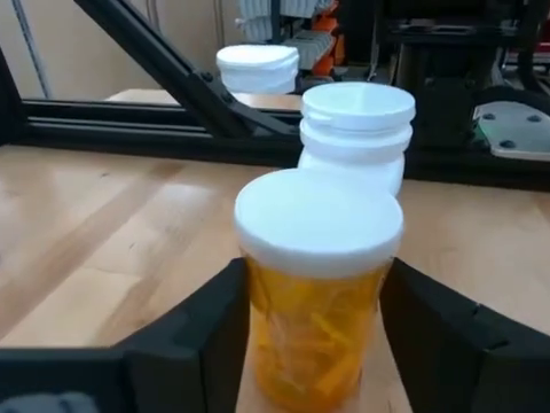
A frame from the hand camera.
1. What is the Euclidean distance between the orange pill bottle near [316, 304] and the white bottle near [354, 137]?
(A) 11.6 centimeters
(B) 5.4 centimeters
B
2. depth from camera for the orange pill bottle near [316, 304]
(A) 8.9 centimeters
(B) 1.2 centimeters
(C) 2.3 centimeters
(D) 4.5 centimeters
A
3. I'd like the distance from the camera to point [548, 143].
(A) 22.5 centimeters
(B) 11.0 centimeters
(C) 93.0 centimeters
(D) 45.7 centimeters
A
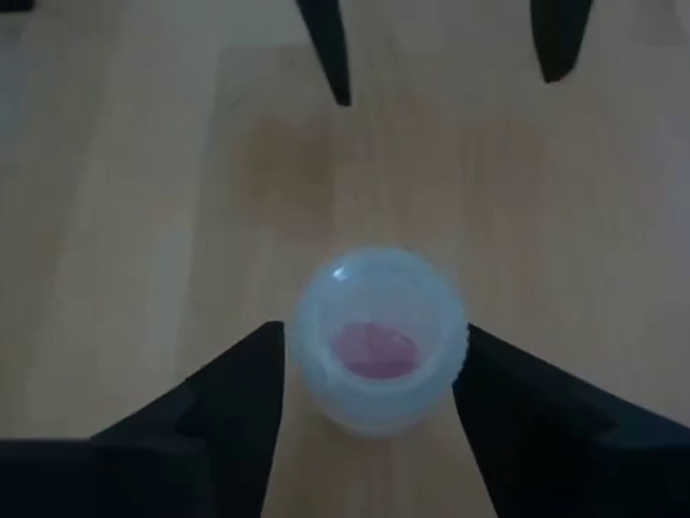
4. What is the Euclidean distance between point [581, 268] and point [9, 268]?
(A) 11.9 centimeters
(B) 18.7 centimeters
B
5. depth from camera for point [403, 445]
(A) 18.5 centimeters
(B) 12.5 centimeters
(C) 8.5 centimeters
(D) 5.7 centimeters
B
6. I'd like the distance from the camera to point [394, 203].
(A) 10.4 centimeters
(B) 15.7 centimeters
(C) 23.9 centimeters
B
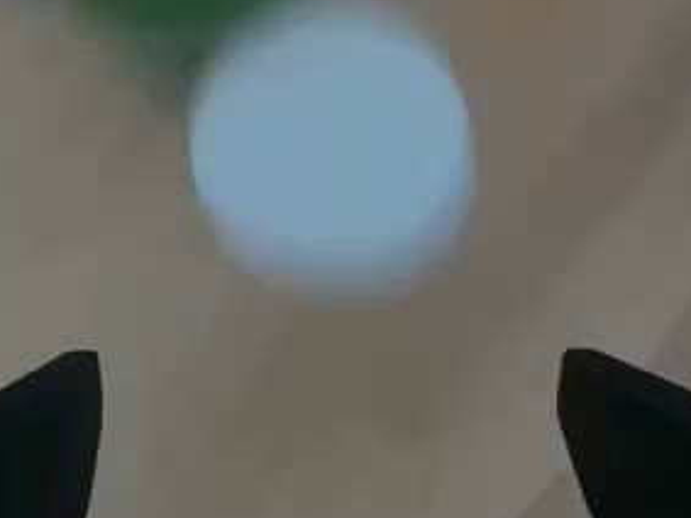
7. What is the Euclidean distance between point [611, 494] and point [562, 333]?
(A) 63.8 centimeters
(B) 23.6 centimeters
(C) 38.8 centimeters
(D) 105.0 centimeters
B
8. depth from camera for point [611, 494]
(A) 18.4 centimeters
(B) 9.7 centimeters
(C) 34.7 centimeters
(D) 65.6 centimeters
B
9. I'd like the distance from the camera to point [340, 423].
(A) 31.8 centimeters
(B) 3.1 centimeters
(C) 14.6 centimeters
(D) 6.7 centimeters
A
